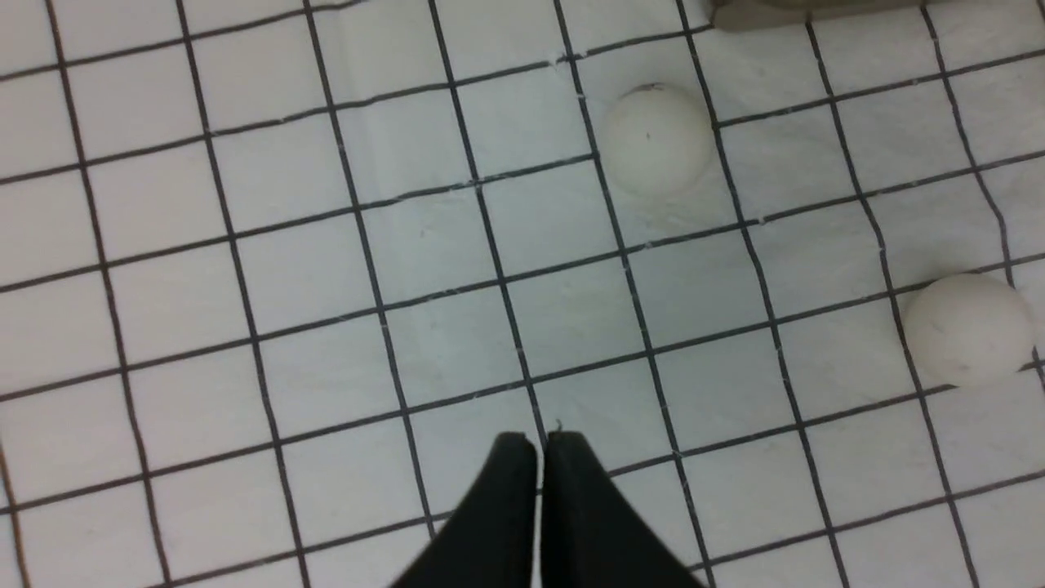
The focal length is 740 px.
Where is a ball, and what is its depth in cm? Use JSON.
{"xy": [970, 317], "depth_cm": 24.7}
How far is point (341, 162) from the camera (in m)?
0.280
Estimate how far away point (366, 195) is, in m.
0.280
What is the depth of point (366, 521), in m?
0.267
